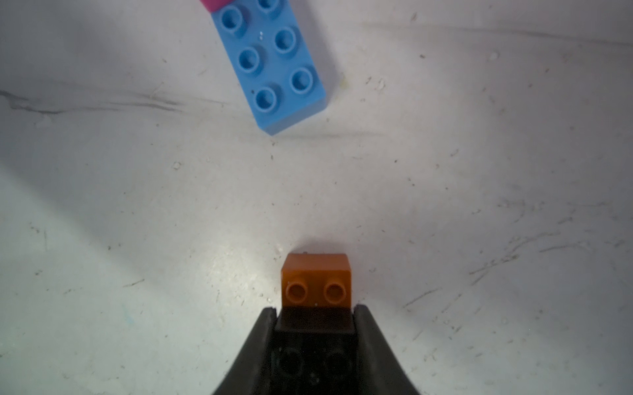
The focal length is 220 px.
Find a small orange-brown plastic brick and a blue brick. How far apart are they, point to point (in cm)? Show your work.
Small orange-brown plastic brick: pixel (315, 275), depth ≈ 10.1 cm
Blue brick: pixel (256, 25), depth ≈ 8.9 cm
Difference in the image plane ≈ 10.0 cm
Depth difference = 10.1 - 8.9 = 1.2 cm
Distance = sqrt(difference in the image plane^2 + depth difference^2) = sqrt(10.0^2 + 1.2^2) = 10.1 cm
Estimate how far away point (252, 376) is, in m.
0.062
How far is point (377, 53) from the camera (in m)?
0.106
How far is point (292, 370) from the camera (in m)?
0.080
